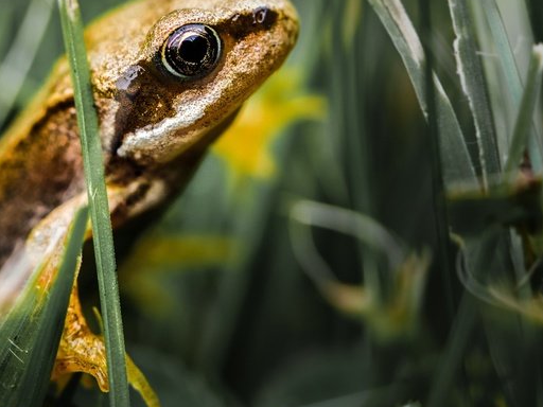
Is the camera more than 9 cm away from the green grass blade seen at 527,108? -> Yes.
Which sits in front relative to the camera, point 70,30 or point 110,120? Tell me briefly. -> Should be point 70,30.
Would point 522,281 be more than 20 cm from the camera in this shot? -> No.
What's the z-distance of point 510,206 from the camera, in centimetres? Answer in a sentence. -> That's 11.8 cm.
